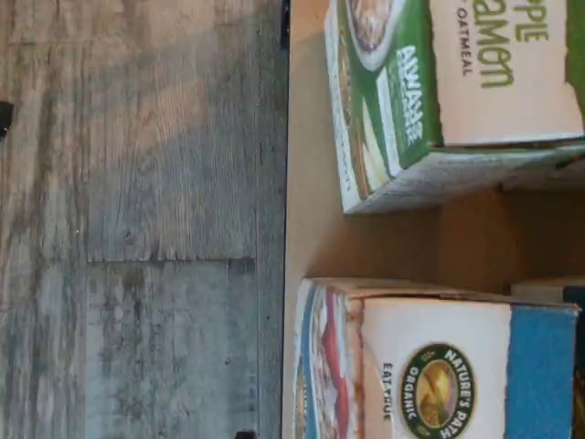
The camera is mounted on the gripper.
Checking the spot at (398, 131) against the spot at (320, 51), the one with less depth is the spot at (398, 131).
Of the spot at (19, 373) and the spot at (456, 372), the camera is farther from the spot at (19, 373).
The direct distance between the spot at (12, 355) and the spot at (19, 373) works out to 1.5 centimetres.
